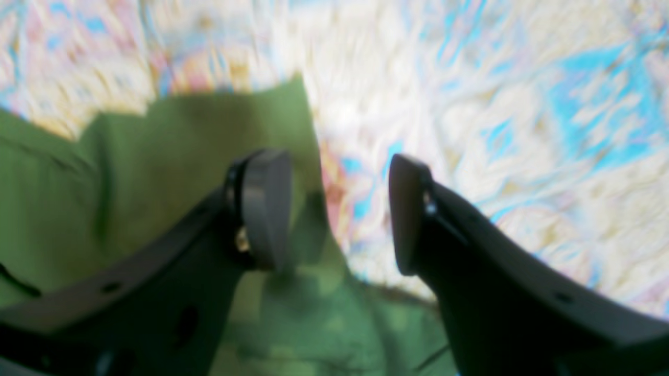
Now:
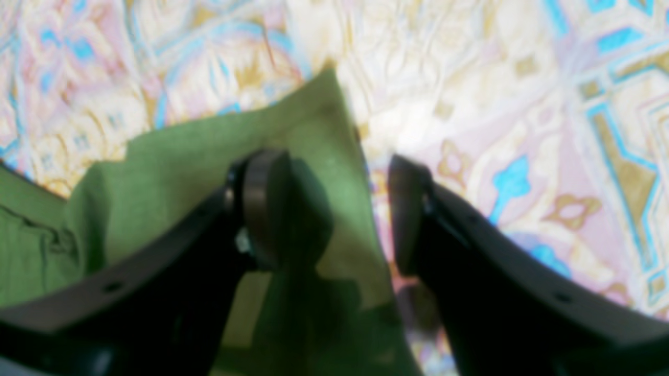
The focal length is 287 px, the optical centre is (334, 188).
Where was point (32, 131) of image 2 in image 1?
[33, 81]
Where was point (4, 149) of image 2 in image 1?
[1, 93]
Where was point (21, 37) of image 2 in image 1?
[27, 1]
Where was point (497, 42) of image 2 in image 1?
[392, 76]
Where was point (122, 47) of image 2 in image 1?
[134, 30]
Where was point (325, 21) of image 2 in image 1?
[296, 44]
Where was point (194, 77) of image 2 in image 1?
[196, 63]
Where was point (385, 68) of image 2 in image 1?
[331, 79]
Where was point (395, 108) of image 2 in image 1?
[335, 104]
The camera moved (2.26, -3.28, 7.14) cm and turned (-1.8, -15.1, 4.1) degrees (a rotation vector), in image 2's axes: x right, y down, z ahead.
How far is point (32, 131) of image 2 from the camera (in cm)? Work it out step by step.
Match in image 1: (33, 81)
Lens distortion: too large to triangulate
Estimated depth ≈ 16.3 cm
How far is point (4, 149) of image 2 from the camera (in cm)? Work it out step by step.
Match in image 1: (1, 93)
Lens distortion: too large to triangulate
Estimated depth ≈ 16.8 cm
